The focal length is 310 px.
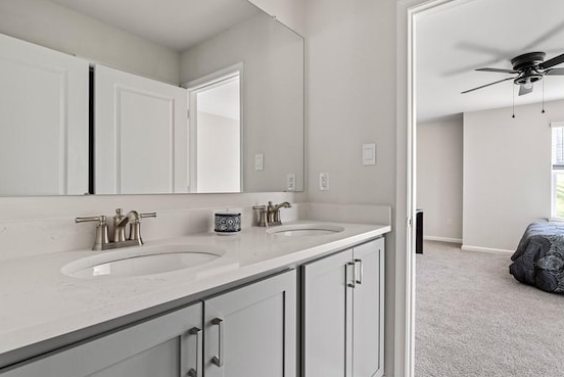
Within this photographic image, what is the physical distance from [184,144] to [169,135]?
76mm

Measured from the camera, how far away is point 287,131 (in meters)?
1.92

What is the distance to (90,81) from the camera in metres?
1.09

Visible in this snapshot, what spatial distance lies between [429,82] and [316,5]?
226 cm

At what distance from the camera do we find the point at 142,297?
609 mm

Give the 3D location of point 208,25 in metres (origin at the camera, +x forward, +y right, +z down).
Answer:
(1.47, -0.35, -0.78)

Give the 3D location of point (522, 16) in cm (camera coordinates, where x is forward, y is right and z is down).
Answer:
(216, 179, -128)

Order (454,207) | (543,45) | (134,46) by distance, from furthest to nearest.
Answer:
(454,207)
(543,45)
(134,46)

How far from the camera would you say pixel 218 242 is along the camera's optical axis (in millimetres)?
1163

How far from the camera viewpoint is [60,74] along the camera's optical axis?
3.32 feet

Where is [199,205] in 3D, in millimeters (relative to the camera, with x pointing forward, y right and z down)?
(1433, -376, 79)

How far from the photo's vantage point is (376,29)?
164 centimetres

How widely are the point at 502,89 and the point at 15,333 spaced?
4.84m

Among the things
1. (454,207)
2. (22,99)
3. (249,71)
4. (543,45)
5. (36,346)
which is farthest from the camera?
(454,207)

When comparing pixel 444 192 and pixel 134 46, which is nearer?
pixel 134 46

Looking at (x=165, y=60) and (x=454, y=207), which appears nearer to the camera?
(x=165, y=60)

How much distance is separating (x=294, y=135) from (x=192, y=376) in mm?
1476

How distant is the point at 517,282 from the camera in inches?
129

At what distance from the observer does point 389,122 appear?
159cm

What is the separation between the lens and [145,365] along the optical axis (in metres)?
0.65

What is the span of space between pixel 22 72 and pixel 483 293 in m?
3.70

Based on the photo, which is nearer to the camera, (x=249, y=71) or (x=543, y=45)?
(x=249, y=71)

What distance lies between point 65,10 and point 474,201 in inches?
225
